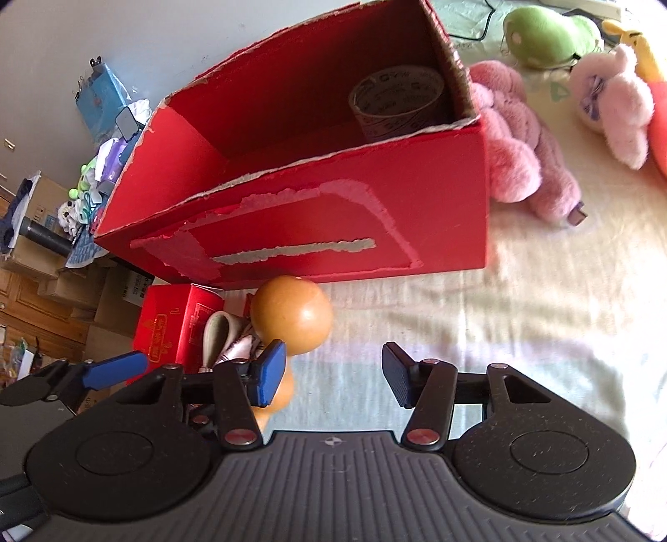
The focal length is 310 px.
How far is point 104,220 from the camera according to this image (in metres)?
0.22

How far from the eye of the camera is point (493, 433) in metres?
0.05

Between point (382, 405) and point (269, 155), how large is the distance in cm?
28.8

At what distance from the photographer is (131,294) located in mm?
1067

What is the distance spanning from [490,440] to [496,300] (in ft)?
0.49

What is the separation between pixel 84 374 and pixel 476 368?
0.842 ft

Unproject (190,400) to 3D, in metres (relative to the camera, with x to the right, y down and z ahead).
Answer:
(-0.043, 0.039, 0.080)

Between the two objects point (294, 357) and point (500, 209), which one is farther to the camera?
point (294, 357)

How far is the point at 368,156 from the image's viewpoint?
11.2 cm

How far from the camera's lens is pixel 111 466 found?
37 millimetres

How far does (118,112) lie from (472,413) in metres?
0.89

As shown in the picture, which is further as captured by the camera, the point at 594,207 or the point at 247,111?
the point at 247,111

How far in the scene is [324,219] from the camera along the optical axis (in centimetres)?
15.6

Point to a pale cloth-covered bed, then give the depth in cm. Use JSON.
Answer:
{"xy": [521, 300], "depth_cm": 17.4}

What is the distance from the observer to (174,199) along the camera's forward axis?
30.2 cm

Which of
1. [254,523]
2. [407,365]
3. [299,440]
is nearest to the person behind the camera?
[254,523]

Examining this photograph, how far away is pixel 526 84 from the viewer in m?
0.23

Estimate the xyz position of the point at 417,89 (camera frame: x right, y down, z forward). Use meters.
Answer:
(0.076, -0.163, 0.241)
